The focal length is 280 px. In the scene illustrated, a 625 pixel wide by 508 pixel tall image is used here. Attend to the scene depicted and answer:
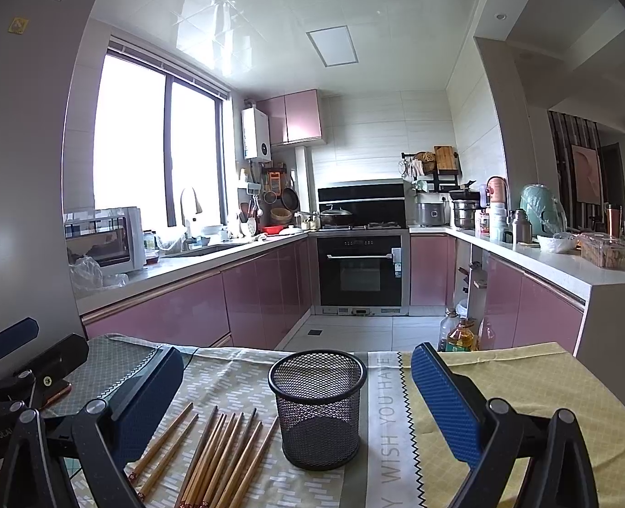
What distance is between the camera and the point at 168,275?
908 mm

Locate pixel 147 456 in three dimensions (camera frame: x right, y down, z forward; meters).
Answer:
(-0.177, 0.218, 0.204)

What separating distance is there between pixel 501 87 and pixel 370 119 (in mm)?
1617

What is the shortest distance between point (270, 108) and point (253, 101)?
21.8 cm

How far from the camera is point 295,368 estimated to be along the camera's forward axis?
266 mm

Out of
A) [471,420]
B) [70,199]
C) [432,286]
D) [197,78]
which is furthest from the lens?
[432,286]

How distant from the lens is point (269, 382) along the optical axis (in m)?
0.226

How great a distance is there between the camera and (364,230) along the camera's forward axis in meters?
2.418

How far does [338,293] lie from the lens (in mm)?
2583

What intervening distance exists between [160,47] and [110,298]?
184.0 centimetres

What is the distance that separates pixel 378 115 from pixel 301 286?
1991 millimetres

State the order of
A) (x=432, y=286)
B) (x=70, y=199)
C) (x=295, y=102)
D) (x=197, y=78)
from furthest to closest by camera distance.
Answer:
(x=295, y=102) → (x=432, y=286) → (x=197, y=78) → (x=70, y=199)

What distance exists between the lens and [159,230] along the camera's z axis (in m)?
1.548

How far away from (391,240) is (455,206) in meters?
0.644

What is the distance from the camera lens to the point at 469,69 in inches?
63.23

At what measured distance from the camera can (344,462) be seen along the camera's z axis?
0.219 meters

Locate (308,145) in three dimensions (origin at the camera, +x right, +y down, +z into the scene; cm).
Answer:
(-3.4, -119.1, 290.5)

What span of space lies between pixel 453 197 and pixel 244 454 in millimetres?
2224

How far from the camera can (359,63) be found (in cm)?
204.7

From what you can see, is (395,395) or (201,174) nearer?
(395,395)

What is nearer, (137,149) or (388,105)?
(137,149)

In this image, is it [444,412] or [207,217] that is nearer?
[444,412]

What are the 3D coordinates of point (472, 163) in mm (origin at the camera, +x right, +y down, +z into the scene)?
(1437, -820, 2123)
